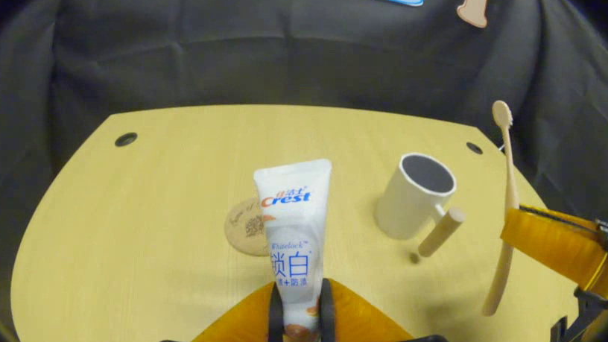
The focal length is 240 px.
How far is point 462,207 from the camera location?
1.249ft

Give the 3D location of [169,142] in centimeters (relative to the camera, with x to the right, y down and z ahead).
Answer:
(-29.8, -7.6, 46.9)

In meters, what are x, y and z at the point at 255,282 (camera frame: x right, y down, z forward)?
(-0.057, 0.147, 0.244)

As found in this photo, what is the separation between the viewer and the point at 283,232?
3.96 inches

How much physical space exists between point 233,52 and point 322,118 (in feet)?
1.20

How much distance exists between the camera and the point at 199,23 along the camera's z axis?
540 millimetres

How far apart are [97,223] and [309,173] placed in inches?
15.00

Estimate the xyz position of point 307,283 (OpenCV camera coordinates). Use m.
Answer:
(0.002, 0.061, 0.103)

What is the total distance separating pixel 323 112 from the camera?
63.5 centimetres

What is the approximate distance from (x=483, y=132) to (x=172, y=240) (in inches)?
45.58

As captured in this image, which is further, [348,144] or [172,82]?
[172,82]

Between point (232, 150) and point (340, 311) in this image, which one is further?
point (232, 150)

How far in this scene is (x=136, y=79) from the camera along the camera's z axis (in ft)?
2.04

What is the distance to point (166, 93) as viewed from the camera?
685 millimetres

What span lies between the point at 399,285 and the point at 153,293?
0.31m

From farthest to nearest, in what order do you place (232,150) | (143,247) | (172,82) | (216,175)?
(172,82) → (232,150) → (216,175) → (143,247)

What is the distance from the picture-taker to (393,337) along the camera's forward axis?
71mm

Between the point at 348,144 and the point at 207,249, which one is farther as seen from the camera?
the point at 348,144

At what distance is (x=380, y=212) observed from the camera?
0.32 m

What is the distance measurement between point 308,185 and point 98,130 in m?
0.72

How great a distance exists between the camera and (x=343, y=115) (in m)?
0.63

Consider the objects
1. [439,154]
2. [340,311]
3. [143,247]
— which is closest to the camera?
[340,311]

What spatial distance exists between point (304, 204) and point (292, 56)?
681 mm
